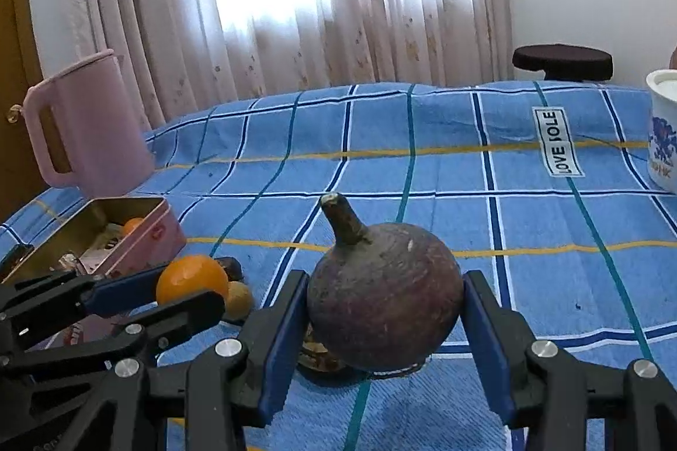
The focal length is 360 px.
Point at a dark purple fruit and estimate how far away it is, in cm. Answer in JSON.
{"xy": [386, 304], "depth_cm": 9.2}
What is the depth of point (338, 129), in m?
0.421
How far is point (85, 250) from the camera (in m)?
0.302
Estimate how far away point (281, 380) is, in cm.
7.7
